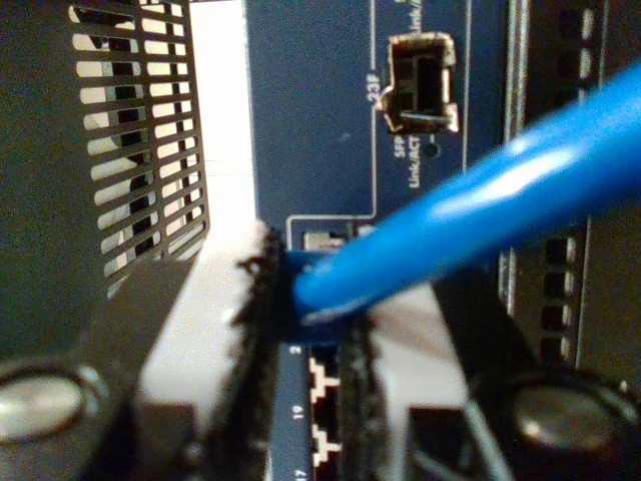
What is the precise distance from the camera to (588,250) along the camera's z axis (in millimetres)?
96

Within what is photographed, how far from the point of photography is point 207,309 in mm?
77

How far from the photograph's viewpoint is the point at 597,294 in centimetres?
9.8

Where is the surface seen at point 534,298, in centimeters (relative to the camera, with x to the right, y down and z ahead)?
(3.4, 1.0, 10.0)

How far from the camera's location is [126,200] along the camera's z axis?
37.3cm

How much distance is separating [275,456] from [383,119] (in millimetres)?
71

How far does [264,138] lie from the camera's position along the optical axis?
0.353ft

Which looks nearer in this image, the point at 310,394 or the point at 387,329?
the point at 387,329

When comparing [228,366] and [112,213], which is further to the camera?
[112,213]

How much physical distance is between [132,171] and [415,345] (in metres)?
0.341

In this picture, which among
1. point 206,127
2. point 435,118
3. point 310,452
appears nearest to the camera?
point 435,118

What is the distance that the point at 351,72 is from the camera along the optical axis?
10.3 cm

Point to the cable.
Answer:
[471,216]

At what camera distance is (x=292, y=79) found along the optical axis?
104 millimetres

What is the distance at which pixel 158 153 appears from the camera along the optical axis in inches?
16.48

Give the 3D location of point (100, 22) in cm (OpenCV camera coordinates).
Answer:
(-12.8, -12.2, 34.8)

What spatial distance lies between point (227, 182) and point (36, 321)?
0.246 metres

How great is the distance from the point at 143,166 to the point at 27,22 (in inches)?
4.96

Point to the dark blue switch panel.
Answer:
(321, 99)
